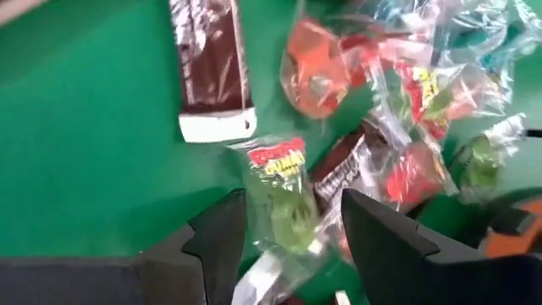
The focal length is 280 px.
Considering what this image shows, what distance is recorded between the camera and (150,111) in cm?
10.4

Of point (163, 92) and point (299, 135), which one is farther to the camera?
point (299, 135)

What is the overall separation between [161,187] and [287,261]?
0.06m

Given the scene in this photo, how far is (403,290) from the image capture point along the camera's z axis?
6.5 centimetres

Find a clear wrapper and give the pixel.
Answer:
(284,199)

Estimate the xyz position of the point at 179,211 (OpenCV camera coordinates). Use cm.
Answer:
(-3.7, 2.2, 10.9)

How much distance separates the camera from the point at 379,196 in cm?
13.4

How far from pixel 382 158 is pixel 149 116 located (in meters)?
0.10

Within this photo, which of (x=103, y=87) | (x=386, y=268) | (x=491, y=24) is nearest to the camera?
(x=386, y=268)

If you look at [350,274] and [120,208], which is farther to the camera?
[350,274]

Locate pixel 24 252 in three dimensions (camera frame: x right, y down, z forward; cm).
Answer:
(-8.2, 3.2, 9.0)

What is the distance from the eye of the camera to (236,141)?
115 millimetres

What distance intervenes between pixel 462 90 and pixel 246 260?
0.14m

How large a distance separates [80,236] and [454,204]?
0.629 ft

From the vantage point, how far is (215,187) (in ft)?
0.38

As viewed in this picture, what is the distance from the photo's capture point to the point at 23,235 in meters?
0.09

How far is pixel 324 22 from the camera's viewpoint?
126 millimetres

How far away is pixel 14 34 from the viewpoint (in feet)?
0.29
